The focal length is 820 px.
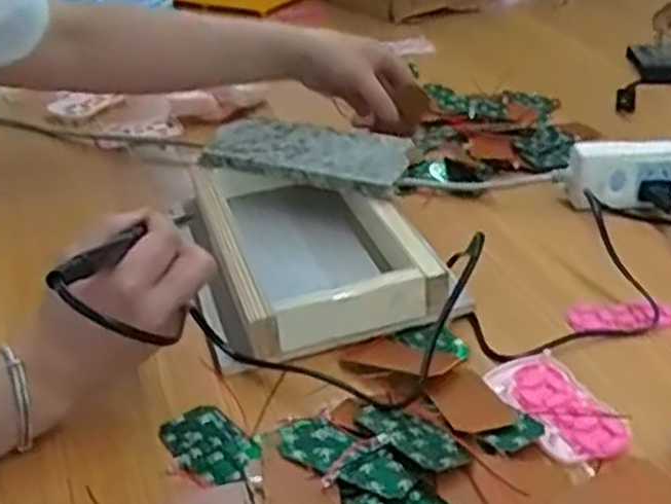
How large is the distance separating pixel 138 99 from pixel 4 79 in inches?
5.20

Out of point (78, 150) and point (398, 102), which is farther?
point (78, 150)

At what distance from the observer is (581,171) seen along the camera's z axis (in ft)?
2.246

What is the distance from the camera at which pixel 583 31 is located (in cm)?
135.1

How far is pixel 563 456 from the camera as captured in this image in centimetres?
45.0

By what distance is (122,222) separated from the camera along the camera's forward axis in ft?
1.620

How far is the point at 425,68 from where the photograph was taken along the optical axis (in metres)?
1.128

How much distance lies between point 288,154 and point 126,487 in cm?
34.3

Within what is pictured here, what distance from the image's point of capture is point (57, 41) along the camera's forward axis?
2.345 ft

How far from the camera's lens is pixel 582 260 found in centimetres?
75.3

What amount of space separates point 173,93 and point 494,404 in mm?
497

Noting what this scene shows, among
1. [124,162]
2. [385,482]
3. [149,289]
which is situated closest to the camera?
[385,482]

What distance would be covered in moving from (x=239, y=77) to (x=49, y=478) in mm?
478

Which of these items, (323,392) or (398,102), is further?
(398,102)

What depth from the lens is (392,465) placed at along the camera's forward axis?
42.8cm

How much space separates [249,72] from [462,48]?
47.8 centimetres

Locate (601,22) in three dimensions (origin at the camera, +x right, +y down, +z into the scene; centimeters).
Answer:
(44.3, -38.3, 134.9)

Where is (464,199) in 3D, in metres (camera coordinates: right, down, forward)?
(0.115, -0.047, 0.724)

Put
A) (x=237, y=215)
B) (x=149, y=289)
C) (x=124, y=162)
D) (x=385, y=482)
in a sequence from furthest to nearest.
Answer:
(x=124, y=162)
(x=237, y=215)
(x=149, y=289)
(x=385, y=482)

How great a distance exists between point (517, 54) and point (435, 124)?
44.4cm

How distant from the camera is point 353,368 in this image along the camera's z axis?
0.520 meters

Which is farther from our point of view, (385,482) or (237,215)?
(237,215)

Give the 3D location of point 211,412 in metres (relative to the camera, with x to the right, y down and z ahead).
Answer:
(-0.074, 0.096, 0.494)
